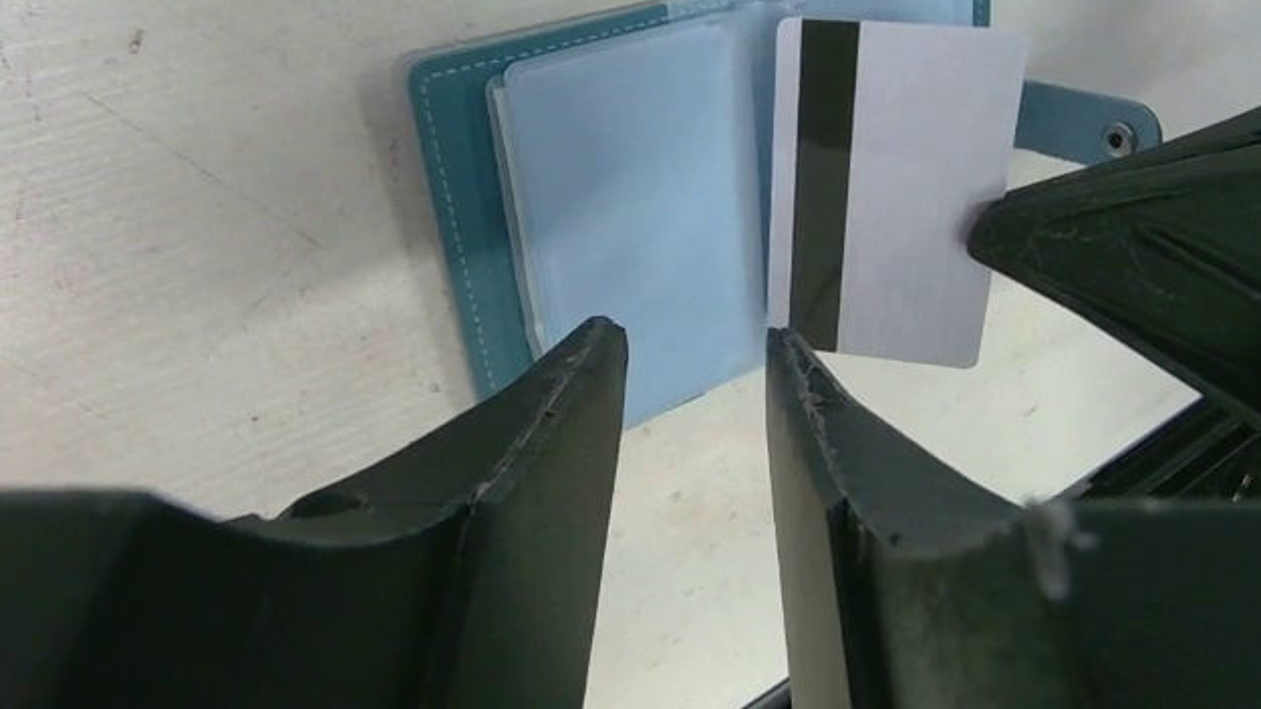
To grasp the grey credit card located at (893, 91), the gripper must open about 52 mm.
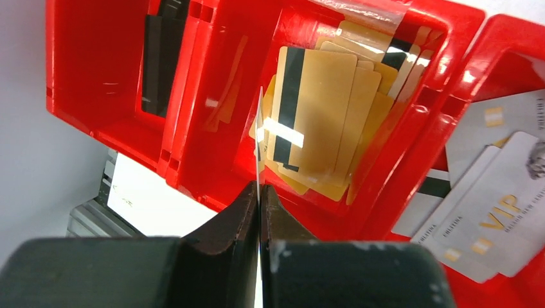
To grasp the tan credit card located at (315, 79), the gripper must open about 54 mm.
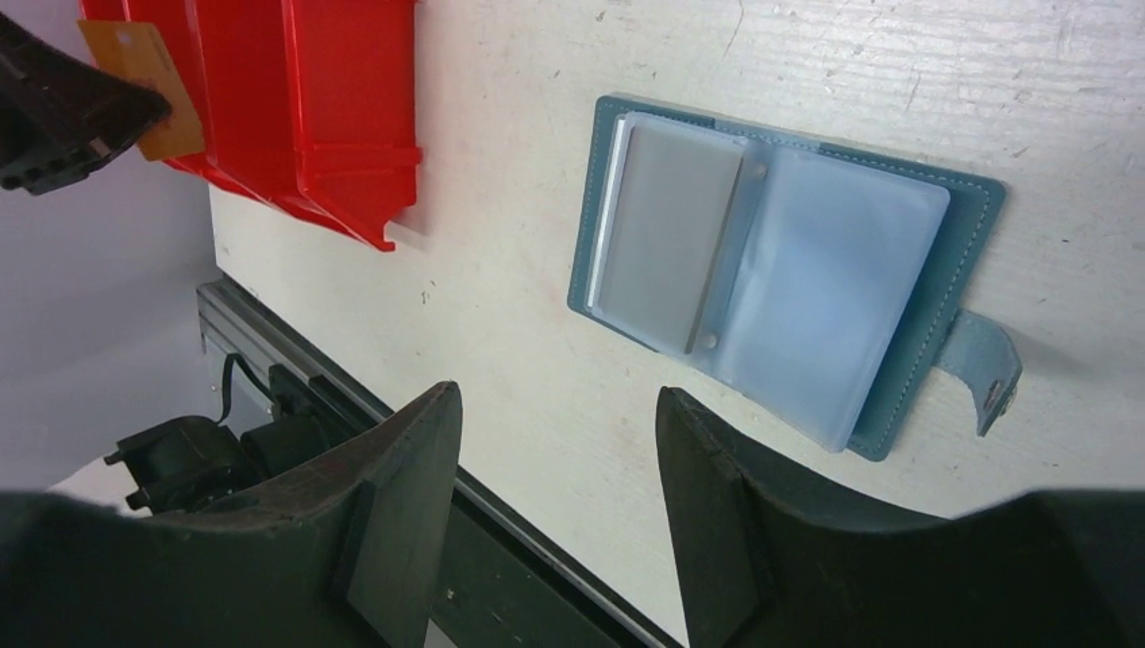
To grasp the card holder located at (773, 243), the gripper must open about 99 mm.
